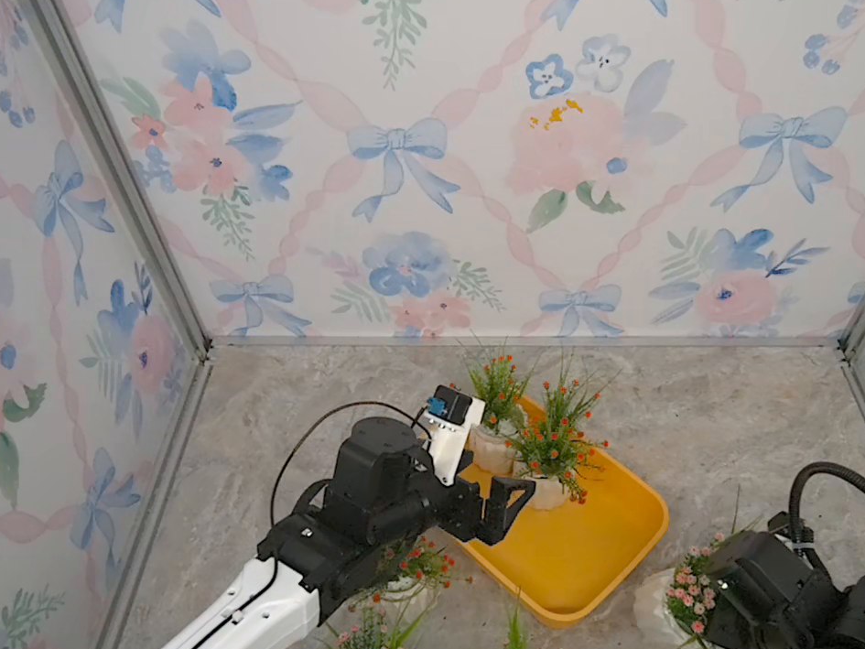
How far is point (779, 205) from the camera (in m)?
1.053
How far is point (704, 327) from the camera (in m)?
1.251
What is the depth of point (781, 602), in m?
0.551
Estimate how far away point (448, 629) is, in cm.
90.4
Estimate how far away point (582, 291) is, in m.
1.187
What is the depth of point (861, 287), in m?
1.175
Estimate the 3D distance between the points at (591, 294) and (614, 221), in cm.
15.0
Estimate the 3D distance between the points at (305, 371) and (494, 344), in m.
0.337
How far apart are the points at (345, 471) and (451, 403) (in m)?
0.132
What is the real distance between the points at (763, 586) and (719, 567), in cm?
3.8
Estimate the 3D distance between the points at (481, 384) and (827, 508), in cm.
55.1
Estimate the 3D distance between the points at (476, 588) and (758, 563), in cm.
46.7
